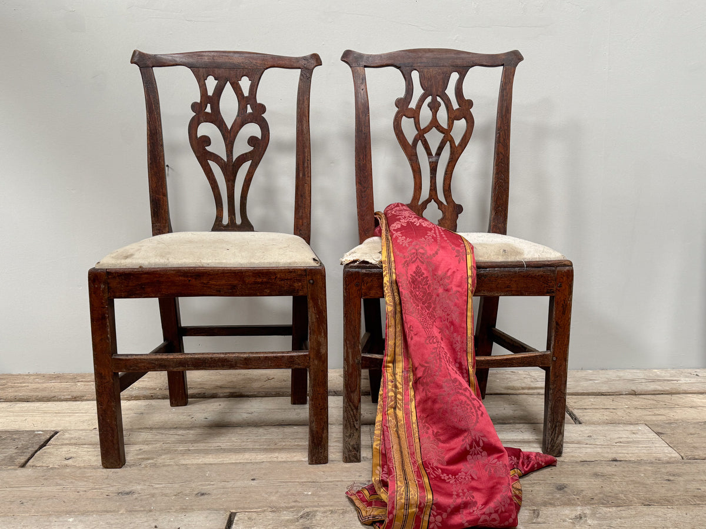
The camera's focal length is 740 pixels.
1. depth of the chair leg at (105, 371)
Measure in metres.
1.603
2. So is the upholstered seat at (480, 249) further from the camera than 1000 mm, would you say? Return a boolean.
True
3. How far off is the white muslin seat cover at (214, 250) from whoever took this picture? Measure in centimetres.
161.9
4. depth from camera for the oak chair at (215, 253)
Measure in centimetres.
160.8
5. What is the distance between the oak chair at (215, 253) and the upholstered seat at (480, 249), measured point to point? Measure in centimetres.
58.7
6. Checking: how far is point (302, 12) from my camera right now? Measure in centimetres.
210.4
